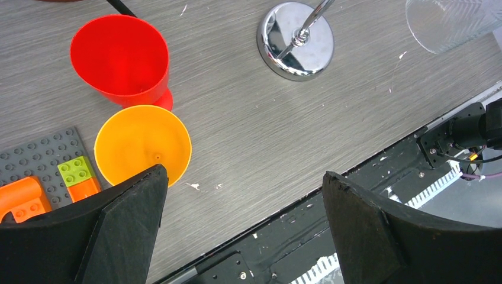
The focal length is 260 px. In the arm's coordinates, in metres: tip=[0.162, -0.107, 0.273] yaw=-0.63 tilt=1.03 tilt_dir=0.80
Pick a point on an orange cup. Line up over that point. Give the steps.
Orange cup: at (143, 137)
Spot straight below the gripper: (207, 176)
Offset right in the image ≈ -0.083 m
Offset up in the image ≈ 0.045 m
Image right, in the arm's axes = (cos(yaw), sin(yaw)) = (cos(-0.63), sin(-0.63)) = (0.808, -0.589)
Image up, in the arm's axes = (-sin(yaw), cos(yaw)) = (0.589, 0.808)
Move = offset right * image right + offset up * image up = -0.083 * (0.808, -0.589) + 0.045 * (0.589, 0.808) = (-0.041, 0.085) m
Goal = tip + move = (0.162, -0.107) + (-0.041, 0.085) = (0.121, -0.022) m
Length of the move = sqrt((-0.041)^2 + 0.085^2) = 0.094 m
Already lined up (within 0.02 m)? 0.094 >= 0.02, so no
